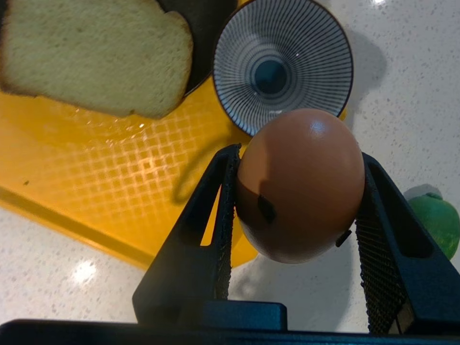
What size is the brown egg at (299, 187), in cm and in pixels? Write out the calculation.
Actual size: about 5.2 cm
Edge pixels: (298, 262), (302, 109)
Size in pixels = sqrt((302 - 298)^2 + (262 - 109)^2) = 153 px
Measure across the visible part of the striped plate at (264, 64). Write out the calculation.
Actual size: about 11.3 cm
Edge pixels: (213, 76), (349, 46)
Size in pixels = sqrt((349 - 213)^2 + (76 - 46)^2) = 139 px
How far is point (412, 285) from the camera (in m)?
0.070
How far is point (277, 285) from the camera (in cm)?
36.0
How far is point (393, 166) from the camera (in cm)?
35.2
